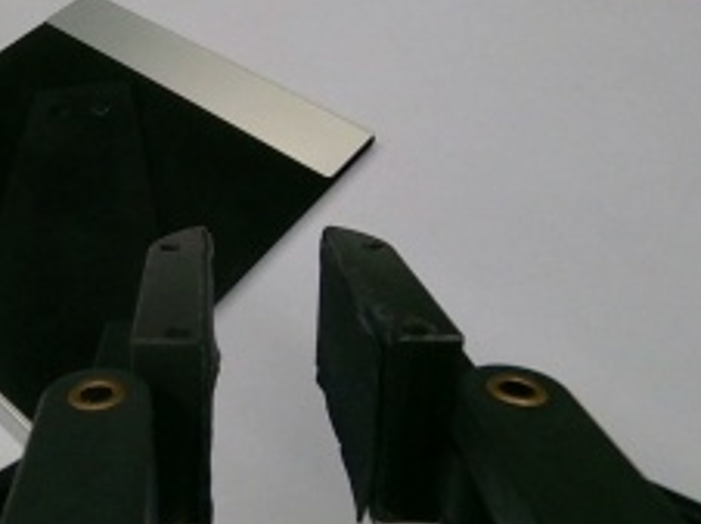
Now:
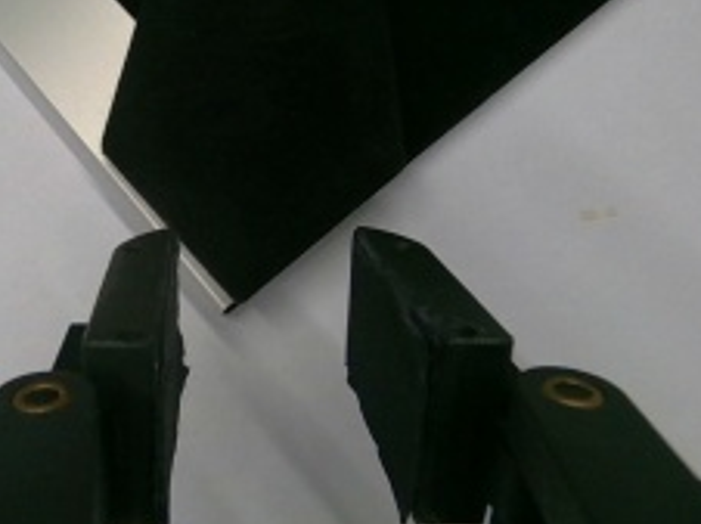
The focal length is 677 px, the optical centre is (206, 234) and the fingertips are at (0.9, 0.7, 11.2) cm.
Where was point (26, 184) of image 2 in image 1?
out of view
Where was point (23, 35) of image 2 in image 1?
out of view
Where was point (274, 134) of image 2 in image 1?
[88, 324]
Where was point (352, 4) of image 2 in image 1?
[137, 229]
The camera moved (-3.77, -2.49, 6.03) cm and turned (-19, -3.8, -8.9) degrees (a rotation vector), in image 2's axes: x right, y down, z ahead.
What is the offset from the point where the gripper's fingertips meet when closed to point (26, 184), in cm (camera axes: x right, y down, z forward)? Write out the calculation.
In image 1: out of view, so can't triangulate
Estimated depth ≈ 15.8 cm
Right of the camera = (x − centre x) × depth / focal length = (26 − 206) × 15.8 / 677 = -4.2 cm
Down from the camera = (y − centre y) × depth / focal length = (184 − 234) × 15.8 / 677 = -1.2 cm
Offset = (right, down, depth) − fingertips = (-4.2, -1.2, 15.8) − (0.9, 0.7, 11.2) = (-5.1, -1.9, 4.6) cm
Between the fingers? no
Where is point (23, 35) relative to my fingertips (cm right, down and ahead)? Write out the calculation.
In image 1: out of view, so can't triangulate
Estimated depth ≈ 17.0 cm
Right of the camera = (x − centre x) × depth / focal length = (23 − 206) × 17.0 / 677 = -4.6 cm
Down from the camera = (y − centre y) × depth / focal length = (35 − 234) × 17.0 / 677 = -5.0 cm
Offset = (right, down, depth) − fingertips = (-4.6, -5.0, 17.0) − (0.9, 0.7, 11.2) = (-5.5, -5.7, 5.8) cm
Between the fingers? no
